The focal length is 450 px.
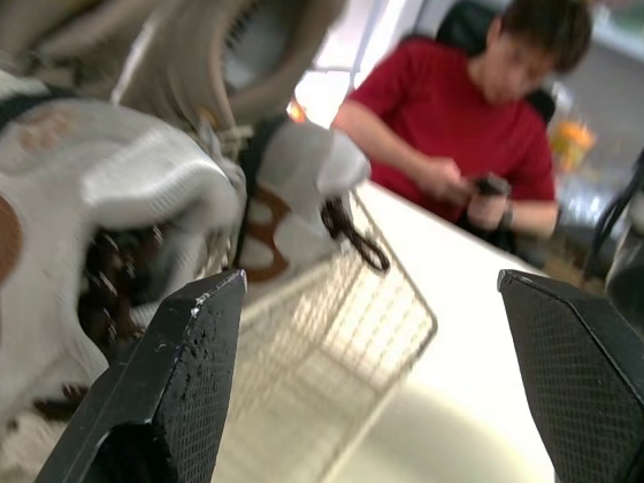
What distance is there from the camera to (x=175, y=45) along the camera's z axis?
185 mm

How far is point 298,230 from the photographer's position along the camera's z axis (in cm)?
22.9

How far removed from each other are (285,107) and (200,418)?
0.646 feet

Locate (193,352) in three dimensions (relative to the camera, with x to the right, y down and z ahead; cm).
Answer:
(-2.0, 1.7, 7.0)

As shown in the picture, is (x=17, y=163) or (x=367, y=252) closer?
(x=17, y=163)

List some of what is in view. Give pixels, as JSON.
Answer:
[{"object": "red shirt", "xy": [466, 125]}]

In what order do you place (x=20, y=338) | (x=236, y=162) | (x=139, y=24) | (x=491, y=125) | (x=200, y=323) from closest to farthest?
1. (x=200, y=323)
2. (x=20, y=338)
3. (x=139, y=24)
4. (x=236, y=162)
5. (x=491, y=125)

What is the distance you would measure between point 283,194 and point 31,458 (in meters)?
0.147

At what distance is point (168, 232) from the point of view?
0.436ft

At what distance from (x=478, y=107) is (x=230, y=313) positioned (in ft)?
3.305

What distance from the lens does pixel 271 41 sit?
0.692 ft

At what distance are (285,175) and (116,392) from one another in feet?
0.565

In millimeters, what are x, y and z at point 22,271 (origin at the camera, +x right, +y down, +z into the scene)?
(-75, 8, 113)

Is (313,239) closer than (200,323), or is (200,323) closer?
(200,323)

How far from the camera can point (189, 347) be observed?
0.068 m

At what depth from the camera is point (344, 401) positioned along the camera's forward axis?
346 millimetres

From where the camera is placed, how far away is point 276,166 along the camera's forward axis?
22.6 cm

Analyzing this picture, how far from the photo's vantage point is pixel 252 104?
0.220 m
